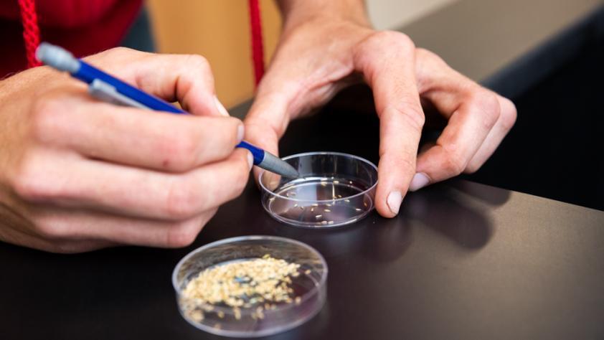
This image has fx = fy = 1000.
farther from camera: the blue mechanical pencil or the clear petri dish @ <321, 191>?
the clear petri dish
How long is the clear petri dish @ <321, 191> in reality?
5.7 centimeters
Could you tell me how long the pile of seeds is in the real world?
4.8 centimeters
